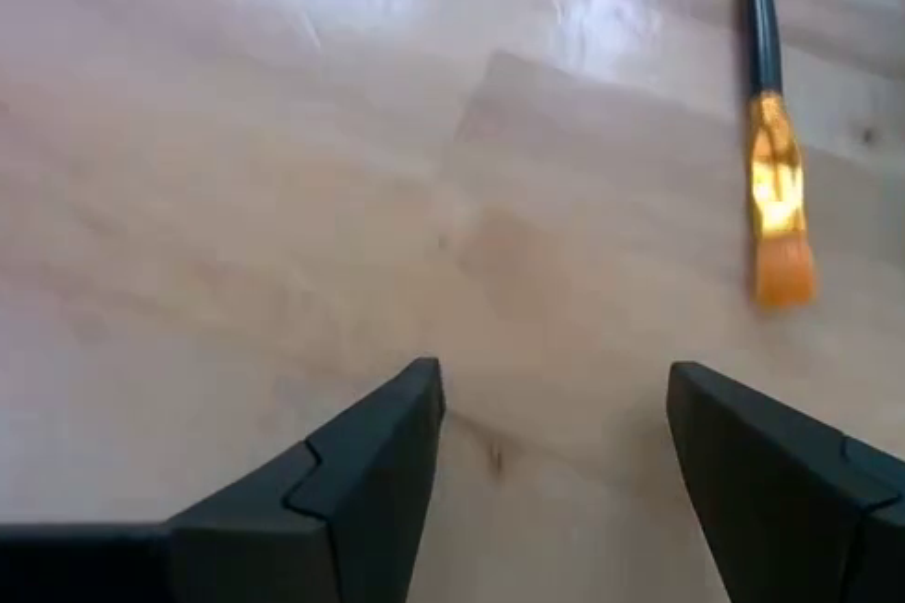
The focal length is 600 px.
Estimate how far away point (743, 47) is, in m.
0.138
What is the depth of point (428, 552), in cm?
10.2
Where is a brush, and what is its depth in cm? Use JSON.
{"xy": [785, 270], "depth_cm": 11.8}
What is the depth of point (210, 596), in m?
0.039
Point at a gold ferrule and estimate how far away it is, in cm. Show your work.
Position in the image: (778, 174)
Edges: (749, 165), (799, 163)
Span in pixels = sqrt((799 - 749)**2 + (165 - 163)**2) = 50 px
True span ~ 1.0 cm
Distance from the camera = focal length * true span / span in pixels = 600 * 1.0 / 50 = 12.0 cm
